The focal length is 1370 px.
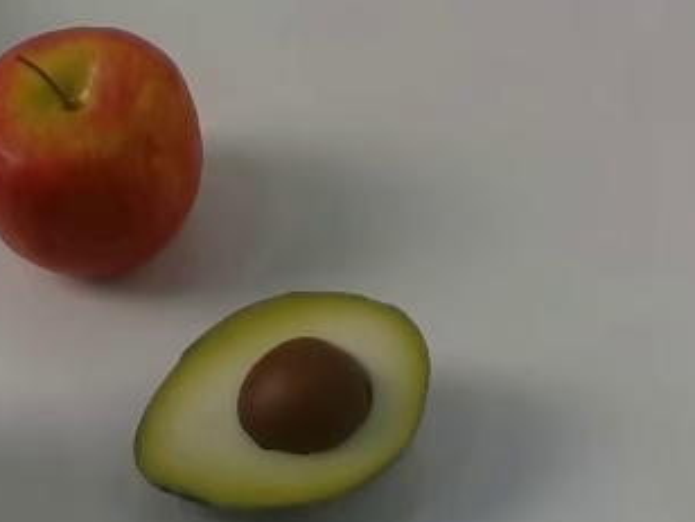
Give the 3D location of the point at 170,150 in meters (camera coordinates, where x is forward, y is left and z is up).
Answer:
(0.447, 0.058, 0.036)

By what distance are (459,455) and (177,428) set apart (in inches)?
3.66

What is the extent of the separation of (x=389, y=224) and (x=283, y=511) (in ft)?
0.404

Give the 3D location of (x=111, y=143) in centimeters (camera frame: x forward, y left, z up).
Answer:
(43.4, 7.5, 3.7)

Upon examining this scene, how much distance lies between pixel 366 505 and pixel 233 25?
0.761ft

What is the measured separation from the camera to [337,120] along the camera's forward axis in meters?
0.538

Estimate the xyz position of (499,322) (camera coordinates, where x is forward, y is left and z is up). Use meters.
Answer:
(0.476, -0.052, -0.021)

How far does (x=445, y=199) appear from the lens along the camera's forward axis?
0.512 meters

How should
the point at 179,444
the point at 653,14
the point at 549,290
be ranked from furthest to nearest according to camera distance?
the point at 653,14 → the point at 549,290 → the point at 179,444

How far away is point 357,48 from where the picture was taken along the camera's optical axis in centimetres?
56.5

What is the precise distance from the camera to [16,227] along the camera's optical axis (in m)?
0.451

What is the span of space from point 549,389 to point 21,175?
186mm

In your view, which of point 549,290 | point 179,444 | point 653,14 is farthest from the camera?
point 653,14

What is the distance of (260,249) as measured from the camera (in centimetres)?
49.5

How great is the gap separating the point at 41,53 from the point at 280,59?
0.132 m

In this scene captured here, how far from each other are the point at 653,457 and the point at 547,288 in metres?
0.072

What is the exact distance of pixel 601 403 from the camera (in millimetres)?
456

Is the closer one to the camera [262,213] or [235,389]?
[235,389]

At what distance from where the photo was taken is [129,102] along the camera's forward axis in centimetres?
44.1

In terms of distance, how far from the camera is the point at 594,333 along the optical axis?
0.474m

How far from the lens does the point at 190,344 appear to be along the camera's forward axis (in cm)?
42.2

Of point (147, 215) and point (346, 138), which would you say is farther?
point (346, 138)

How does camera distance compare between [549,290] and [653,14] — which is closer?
[549,290]
